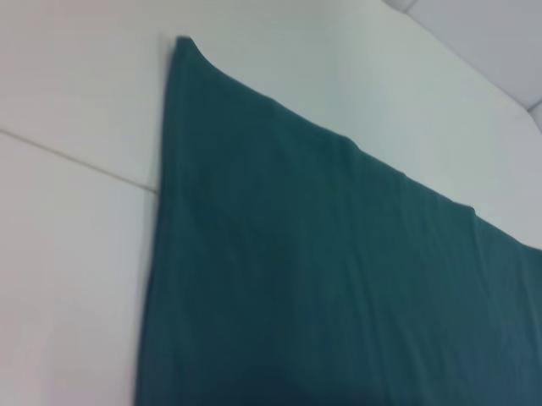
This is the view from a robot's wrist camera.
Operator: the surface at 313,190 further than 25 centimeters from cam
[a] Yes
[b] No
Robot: [a] Yes
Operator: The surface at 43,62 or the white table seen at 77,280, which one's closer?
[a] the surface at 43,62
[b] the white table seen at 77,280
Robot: [b] the white table seen at 77,280
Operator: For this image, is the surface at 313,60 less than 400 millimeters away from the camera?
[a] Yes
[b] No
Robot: [b] No
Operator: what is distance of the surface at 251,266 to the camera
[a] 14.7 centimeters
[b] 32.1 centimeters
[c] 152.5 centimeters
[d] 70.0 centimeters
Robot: [b] 32.1 centimeters
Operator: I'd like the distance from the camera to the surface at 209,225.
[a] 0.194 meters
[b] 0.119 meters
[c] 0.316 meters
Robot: [c] 0.316 meters
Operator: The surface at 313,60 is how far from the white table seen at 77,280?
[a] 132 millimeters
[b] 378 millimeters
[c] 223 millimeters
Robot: [b] 378 millimeters
